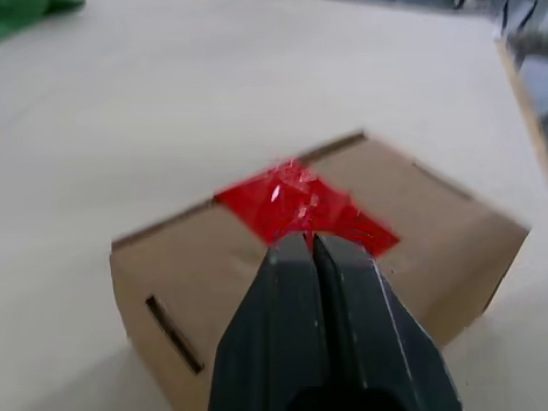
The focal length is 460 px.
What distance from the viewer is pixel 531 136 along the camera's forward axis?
1.119ft

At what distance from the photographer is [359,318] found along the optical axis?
0.210ft

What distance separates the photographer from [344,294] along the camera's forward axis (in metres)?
0.068

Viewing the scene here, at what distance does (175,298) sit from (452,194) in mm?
112

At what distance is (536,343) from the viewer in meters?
0.197

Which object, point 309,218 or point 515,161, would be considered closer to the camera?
point 309,218

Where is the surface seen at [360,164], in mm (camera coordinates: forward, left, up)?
(192, -36, 17)

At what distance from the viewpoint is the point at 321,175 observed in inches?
7.18

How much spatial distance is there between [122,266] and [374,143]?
121 millimetres

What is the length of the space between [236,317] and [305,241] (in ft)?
0.078

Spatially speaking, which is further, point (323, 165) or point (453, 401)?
point (323, 165)

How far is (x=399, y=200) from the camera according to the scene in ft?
0.566

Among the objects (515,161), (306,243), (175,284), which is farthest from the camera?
(515,161)

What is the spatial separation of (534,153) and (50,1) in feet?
1.604

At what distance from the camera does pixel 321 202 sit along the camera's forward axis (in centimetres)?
16.9

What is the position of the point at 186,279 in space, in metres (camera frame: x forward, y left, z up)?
(0.142, 0.027, -0.023)

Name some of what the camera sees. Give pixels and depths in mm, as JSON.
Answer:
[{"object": "box", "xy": [187, 288], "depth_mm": 139}, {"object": "red tape", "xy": [303, 200], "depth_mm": 169}]

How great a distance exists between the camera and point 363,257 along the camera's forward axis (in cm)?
7.8
